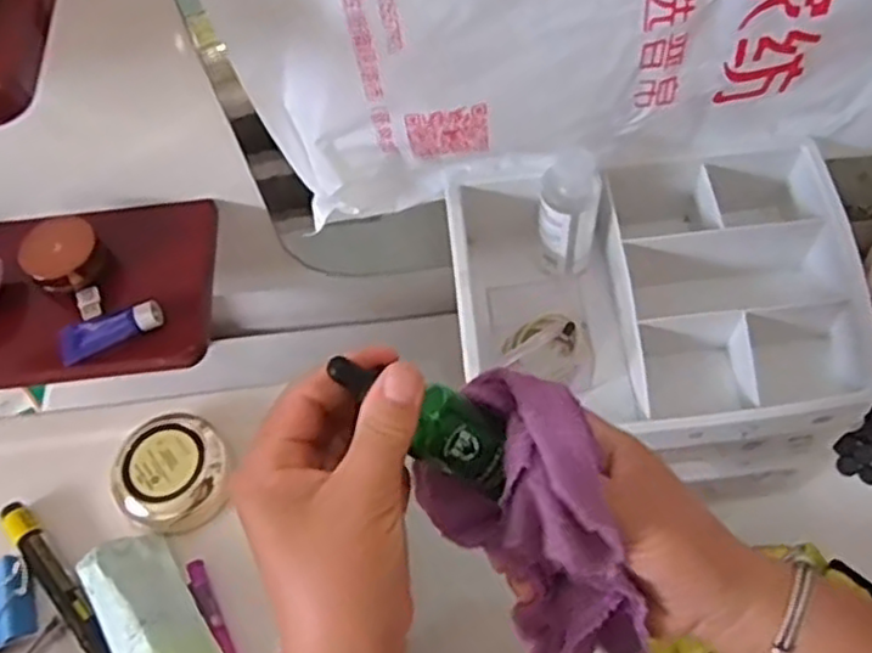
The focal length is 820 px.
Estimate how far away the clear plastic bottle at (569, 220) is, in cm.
58.6
